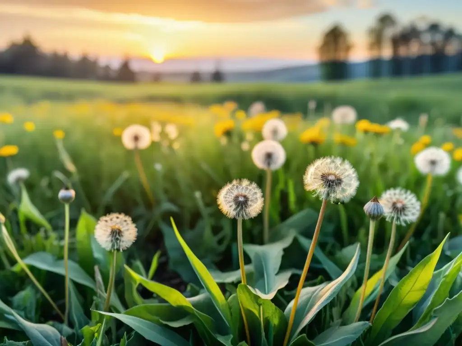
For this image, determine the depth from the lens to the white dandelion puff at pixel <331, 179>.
48.1 centimetres
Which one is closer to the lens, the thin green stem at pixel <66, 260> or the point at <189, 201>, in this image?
The thin green stem at pixel <66, 260>
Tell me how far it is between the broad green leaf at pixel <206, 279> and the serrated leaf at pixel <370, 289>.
16.0 centimetres
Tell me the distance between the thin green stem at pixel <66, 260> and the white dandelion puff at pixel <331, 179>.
27.9 centimetres
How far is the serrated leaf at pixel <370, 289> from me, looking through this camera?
59.5 centimetres
